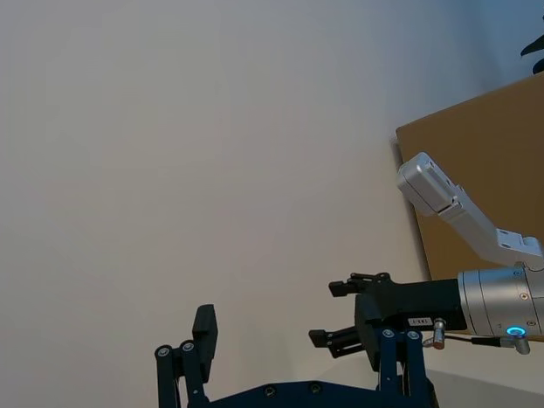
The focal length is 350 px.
Seen from the camera, the point at <473, 77> lies at a depth of 1.309 meters.
The estimated distance from the point at <138, 101> to the point at <13, 307> is 0.273 meters.
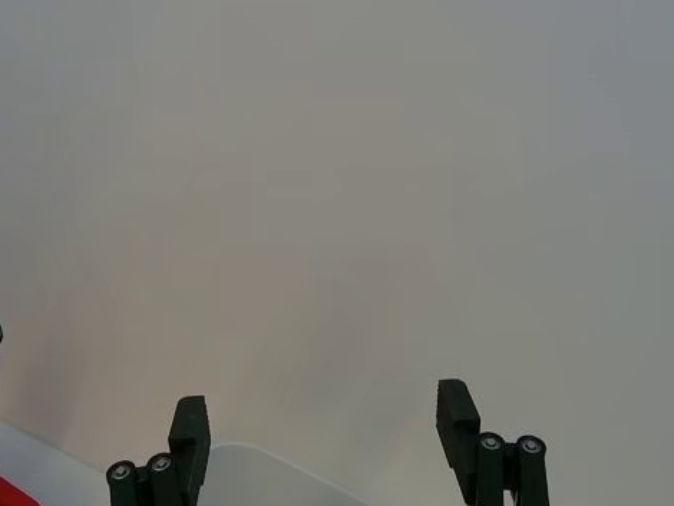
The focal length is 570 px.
Seen from the camera, the point at <70, 251> lies at a depth of 0.351 meters.
The estimated distance from the point at <164, 407> to the point at <476, 472> is 0.288 meters.
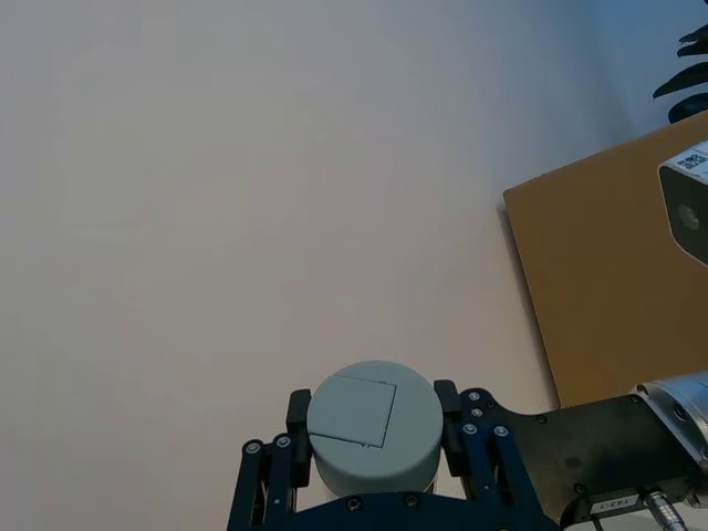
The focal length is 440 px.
Seen from the camera, the point at <651, 104> lies at a depth of 1.461 meters.
The estimated distance from the point at <219, 340> to the point at <388, 159> is 0.367 meters.
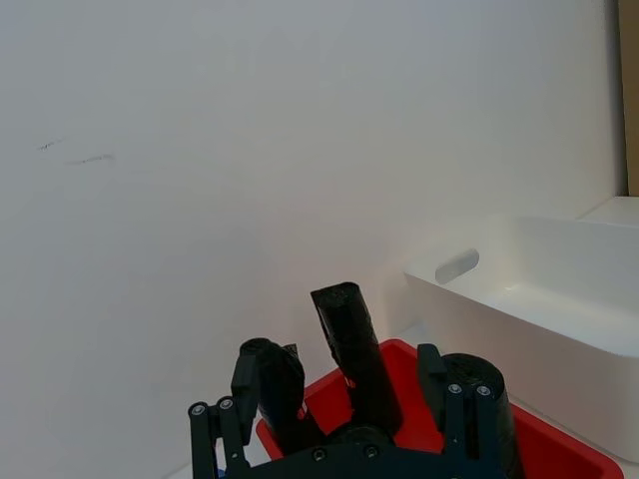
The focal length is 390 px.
Seen from the camera, the point at <177, 173> lies at a depth of 0.404 meters.
The estimated distance from the point at <79, 35> to the point at <608, 196> is 0.886 meters.
